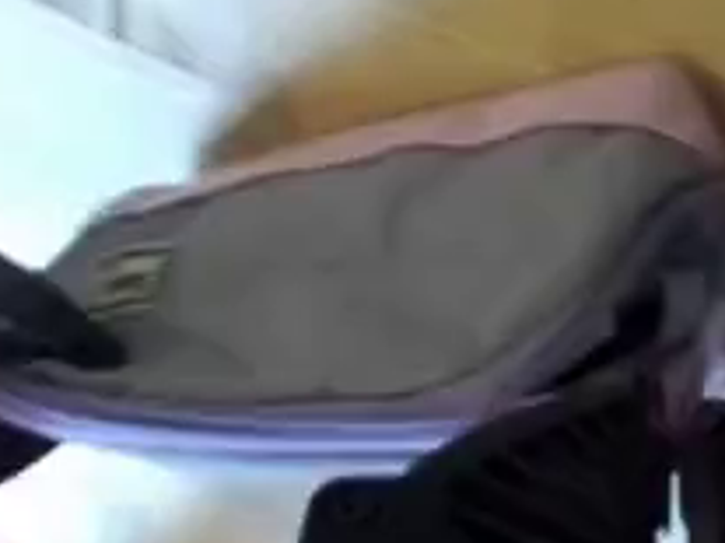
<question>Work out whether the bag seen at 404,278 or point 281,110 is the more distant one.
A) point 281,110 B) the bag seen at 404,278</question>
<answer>A</answer>
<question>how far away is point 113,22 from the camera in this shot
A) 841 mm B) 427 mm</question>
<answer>B</answer>
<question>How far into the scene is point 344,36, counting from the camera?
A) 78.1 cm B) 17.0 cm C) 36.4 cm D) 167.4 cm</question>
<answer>C</answer>
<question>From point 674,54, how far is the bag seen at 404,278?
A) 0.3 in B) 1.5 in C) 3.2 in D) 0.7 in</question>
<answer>C</answer>
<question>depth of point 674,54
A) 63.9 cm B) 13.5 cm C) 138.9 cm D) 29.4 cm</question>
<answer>D</answer>
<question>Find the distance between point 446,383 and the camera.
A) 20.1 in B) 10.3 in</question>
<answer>B</answer>
